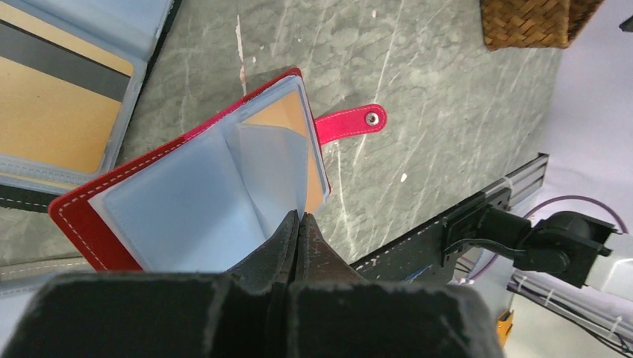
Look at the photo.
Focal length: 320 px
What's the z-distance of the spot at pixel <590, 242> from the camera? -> 365 mm
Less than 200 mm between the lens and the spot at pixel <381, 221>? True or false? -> false
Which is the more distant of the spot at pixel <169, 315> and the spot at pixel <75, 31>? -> the spot at pixel <75, 31>
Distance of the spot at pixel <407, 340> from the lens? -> 30 mm
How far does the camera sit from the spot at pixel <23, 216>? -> 147 mm
